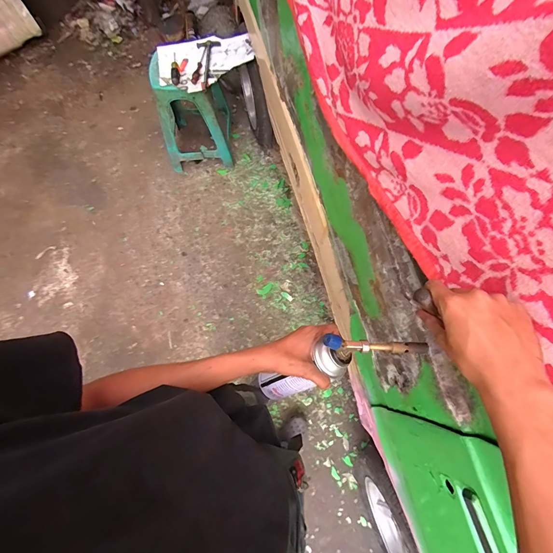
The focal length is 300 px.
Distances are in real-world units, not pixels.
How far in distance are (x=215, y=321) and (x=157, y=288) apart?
0.329m

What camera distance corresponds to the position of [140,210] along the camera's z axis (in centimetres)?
157.1

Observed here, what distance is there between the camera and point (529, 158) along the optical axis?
0.927ft

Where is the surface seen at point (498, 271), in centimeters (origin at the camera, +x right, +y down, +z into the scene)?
(24.5, -0.6, 33.6)

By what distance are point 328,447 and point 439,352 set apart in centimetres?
96.8

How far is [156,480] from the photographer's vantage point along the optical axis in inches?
10.15

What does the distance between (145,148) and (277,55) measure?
108.0 centimetres

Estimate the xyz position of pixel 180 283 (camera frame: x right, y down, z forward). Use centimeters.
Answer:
(-45.9, 3.1, 145.8)

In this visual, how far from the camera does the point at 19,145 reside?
1.711m

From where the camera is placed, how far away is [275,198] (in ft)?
5.130

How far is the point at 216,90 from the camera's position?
1.500 m

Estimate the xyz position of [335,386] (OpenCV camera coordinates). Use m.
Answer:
(0.251, 0.466, 1.292)

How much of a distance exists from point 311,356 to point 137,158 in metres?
1.659

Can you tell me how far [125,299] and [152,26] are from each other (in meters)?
1.751

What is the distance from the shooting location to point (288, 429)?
1216 mm

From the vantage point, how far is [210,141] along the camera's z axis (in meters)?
1.669

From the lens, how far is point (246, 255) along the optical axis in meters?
1.479

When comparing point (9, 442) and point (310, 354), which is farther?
point (310, 354)

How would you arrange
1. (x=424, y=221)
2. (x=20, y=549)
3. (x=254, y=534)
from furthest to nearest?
1. (x=424, y=221)
2. (x=254, y=534)
3. (x=20, y=549)

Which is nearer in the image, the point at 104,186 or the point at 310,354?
the point at 310,354

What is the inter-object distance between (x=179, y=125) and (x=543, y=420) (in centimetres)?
181.6

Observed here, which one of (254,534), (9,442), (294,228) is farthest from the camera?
(294,228)

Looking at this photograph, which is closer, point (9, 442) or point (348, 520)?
point (9, 442)
